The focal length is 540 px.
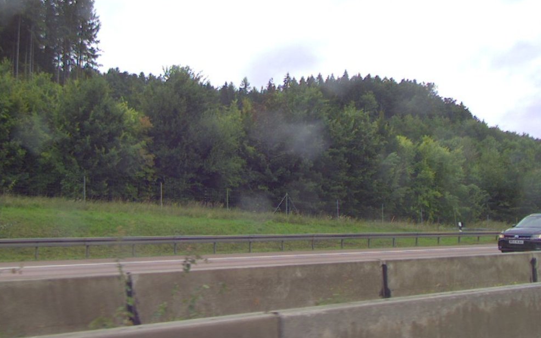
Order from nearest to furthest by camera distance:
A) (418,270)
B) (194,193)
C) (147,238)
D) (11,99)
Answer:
1. (418,270)
2. (147,238)
3. (11,99)
4. (194,193)

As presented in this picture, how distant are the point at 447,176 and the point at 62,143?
39.6 metres

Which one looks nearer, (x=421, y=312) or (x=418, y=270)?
(x=421, y=312)

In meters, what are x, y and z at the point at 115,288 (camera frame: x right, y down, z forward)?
(-1.43, 1.06, 4.82)

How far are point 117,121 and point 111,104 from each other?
1.56 meters

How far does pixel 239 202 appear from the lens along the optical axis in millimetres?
42522

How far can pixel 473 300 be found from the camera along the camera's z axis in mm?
4449

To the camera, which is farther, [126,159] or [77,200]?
[126,159]

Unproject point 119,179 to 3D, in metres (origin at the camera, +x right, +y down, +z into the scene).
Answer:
(-10.40, 0.69, 36.11)

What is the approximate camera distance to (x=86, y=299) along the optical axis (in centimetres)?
460

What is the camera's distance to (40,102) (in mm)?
36665

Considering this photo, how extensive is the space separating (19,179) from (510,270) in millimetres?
30501

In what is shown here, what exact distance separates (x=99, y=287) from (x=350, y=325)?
92.1 inches

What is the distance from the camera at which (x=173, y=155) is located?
38415mm

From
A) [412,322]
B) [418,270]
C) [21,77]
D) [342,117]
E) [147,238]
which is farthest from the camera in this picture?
[342,117]

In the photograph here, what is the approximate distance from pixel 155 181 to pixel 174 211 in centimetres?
752

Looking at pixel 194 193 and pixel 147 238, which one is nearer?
pixel 147 238

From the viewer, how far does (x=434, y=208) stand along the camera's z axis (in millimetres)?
58736

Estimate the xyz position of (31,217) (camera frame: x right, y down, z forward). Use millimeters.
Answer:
(-11693, 2250, 25121)

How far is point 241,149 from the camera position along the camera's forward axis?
4346cm

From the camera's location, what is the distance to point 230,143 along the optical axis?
40947 mm

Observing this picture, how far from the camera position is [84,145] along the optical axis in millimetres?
34864

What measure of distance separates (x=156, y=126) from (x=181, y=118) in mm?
2014
